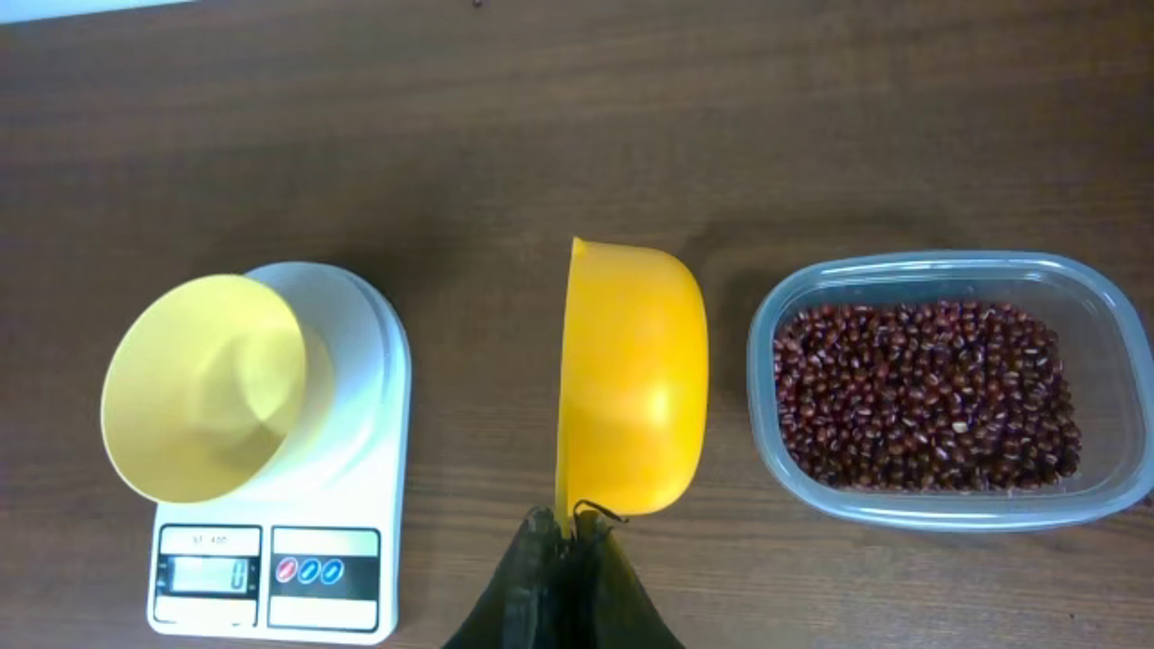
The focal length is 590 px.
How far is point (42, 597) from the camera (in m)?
0.372
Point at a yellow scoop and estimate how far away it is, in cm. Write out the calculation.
Location: (635, 348)
Edges: (561, 383), (705, 390)
Apparent size = sqrt((705 - 561)^2 + (390 - 383)^2) = 144 px
Actual size: about 2.6 cm
Distance = focal length * actual size / apparent size = 590 * 2.6 / 144 = 10.7 cm
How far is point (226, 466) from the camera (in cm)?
32.5
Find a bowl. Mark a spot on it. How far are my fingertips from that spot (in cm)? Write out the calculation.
Where the fingertips would meet: pixel (570, 538), depth: about 9.5 cm
Bowl: pixel (1043, 282), depth: about 26.2 cm
Ahead = object depth - fingertip depth = 26.2 - 9.5 = 16.7 cm
Right of the fingertips: about 21.4 cm
Down from the fingertips: about -5.4 cm
Distance = sqrt(ahead^2 + right^2 + down^2) = sqrt(16.7^2 + 21.4^2 + (-5.4)^2) = 27.7 cm
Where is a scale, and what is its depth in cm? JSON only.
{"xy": [274, 556], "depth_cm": 33.4}
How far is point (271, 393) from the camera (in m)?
0.340
